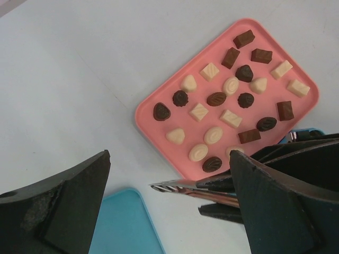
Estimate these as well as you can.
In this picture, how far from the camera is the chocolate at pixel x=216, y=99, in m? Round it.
0.37m
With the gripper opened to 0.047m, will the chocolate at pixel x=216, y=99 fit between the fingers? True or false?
true
